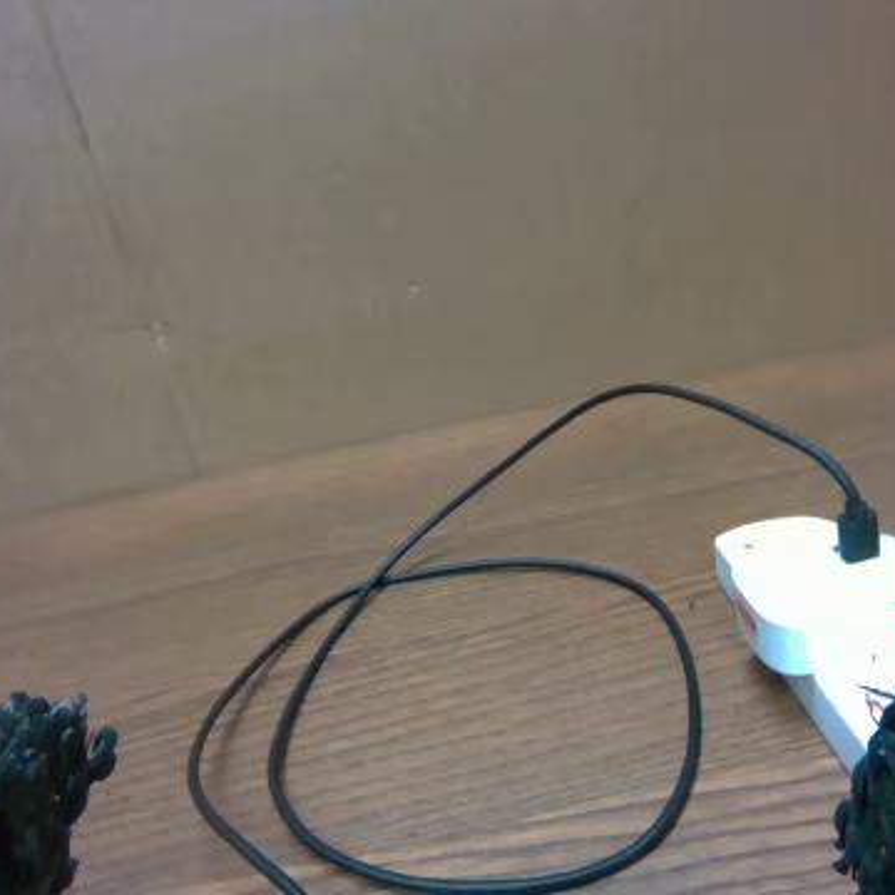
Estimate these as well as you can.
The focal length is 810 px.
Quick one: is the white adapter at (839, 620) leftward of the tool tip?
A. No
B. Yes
A. No
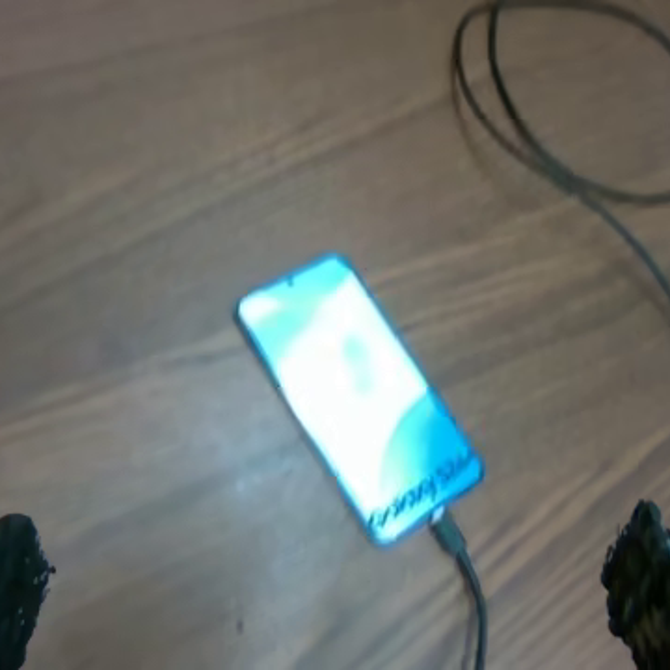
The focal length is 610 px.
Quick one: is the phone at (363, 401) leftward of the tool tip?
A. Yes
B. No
B. No
